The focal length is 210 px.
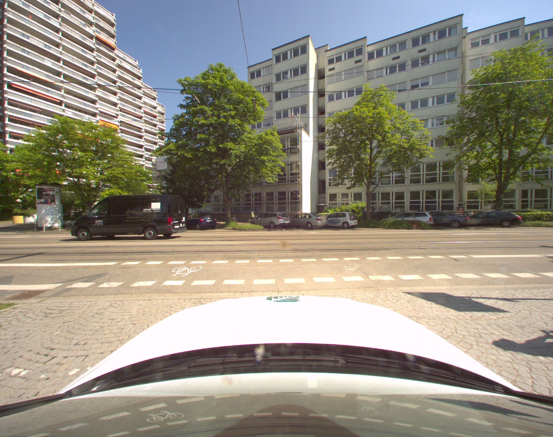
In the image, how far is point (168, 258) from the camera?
717cm

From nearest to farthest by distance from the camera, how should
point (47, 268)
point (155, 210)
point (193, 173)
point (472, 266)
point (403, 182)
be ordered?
point (472, 266)
point (47, 268)
point (155, 210)
point (193, 173)
point (403, 182)

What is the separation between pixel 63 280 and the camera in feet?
17.1

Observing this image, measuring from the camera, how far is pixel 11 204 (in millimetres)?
30811

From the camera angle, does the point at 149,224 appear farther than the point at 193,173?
No

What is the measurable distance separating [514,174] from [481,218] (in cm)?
504

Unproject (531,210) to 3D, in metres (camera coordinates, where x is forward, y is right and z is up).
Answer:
(26.25, 31.87, 0.89)

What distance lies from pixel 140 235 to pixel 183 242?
261cm

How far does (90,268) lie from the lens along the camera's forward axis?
245 inches

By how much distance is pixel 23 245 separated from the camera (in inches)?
419

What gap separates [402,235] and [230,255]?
34.5ft

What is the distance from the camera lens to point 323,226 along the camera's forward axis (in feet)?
61.1

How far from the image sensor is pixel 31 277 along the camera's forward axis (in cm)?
550

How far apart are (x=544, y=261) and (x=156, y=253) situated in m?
12.7

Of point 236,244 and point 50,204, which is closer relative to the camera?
point 236,244

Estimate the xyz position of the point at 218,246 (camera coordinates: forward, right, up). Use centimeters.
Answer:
(945, -282, -131)

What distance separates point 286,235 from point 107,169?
20.4 metres

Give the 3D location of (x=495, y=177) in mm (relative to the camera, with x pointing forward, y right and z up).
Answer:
(23389, 24266, 4475)

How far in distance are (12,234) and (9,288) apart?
19826mm

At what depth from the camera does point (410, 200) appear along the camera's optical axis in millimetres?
28784

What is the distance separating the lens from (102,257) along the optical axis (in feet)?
24.4

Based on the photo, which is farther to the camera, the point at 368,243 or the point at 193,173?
the point at 193,173

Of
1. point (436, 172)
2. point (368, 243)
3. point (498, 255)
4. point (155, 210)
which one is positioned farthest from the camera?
point (436, 172)
